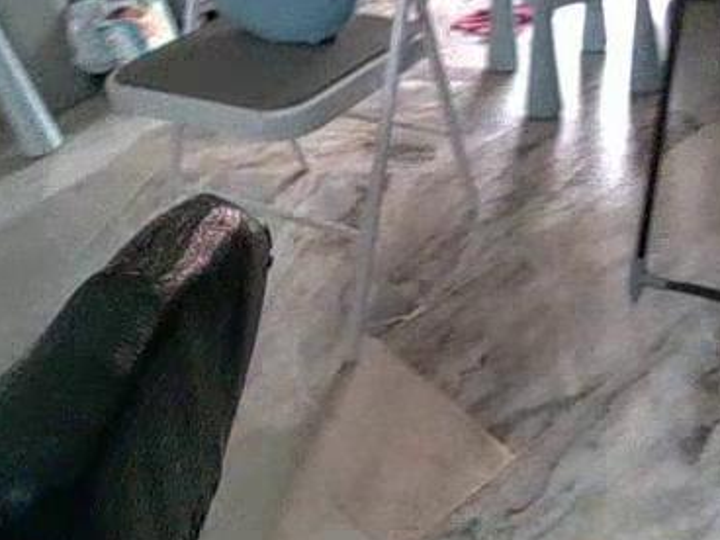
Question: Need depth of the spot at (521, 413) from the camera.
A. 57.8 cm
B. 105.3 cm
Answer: B. 105.3 cm

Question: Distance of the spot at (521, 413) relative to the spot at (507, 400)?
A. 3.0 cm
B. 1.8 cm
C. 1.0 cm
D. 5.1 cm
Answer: A. 3.0 cm

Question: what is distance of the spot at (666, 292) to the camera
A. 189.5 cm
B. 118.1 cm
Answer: B. 118.1 cm

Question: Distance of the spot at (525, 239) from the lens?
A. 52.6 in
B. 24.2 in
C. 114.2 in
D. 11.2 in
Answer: A. 52.6 in

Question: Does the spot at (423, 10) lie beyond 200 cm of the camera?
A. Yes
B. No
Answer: B. No

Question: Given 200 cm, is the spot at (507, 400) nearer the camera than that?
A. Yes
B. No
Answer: A. Yes

